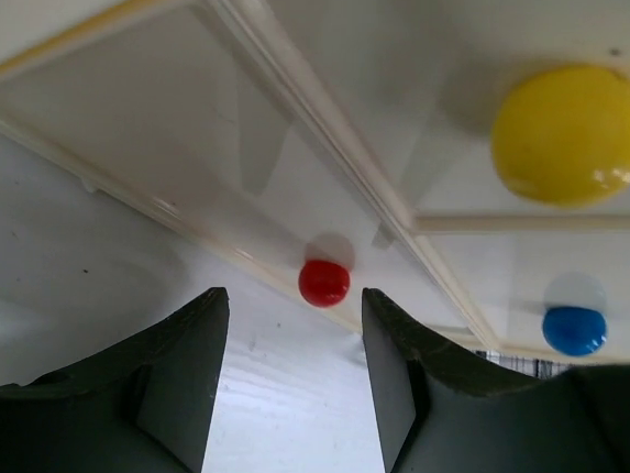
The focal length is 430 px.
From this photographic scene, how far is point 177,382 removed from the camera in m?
0.093

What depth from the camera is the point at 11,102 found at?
92 millimetres

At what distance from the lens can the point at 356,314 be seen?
223mm

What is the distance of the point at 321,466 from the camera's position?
0.765 ft

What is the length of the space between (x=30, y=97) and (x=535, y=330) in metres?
0.186

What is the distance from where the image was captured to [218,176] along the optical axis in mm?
104

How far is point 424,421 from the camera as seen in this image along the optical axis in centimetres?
6.7

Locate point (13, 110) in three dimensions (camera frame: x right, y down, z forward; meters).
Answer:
(-0.067, -0.028, 0.095)

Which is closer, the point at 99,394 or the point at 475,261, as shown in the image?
the point at 99,394

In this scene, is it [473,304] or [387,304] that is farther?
[473,304]

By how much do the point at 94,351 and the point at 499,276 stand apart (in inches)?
4.77

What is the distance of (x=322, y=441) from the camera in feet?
0.766

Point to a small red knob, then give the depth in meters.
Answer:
(324, 283), 0.153 meters

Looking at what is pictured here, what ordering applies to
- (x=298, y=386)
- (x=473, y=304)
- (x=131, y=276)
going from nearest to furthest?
(x=131, y=276) → (x=473, y=304) → (x=298, y=386)

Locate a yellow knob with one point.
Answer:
(571, 135)

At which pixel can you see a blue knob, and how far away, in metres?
(574,329), 0.141 metres

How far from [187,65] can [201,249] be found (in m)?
0.100

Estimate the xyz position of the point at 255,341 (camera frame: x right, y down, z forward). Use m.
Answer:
(-0.026, 0.046, 0.186)

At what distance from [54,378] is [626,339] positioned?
18.4 centimetres

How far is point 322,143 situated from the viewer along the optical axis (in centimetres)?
8.0
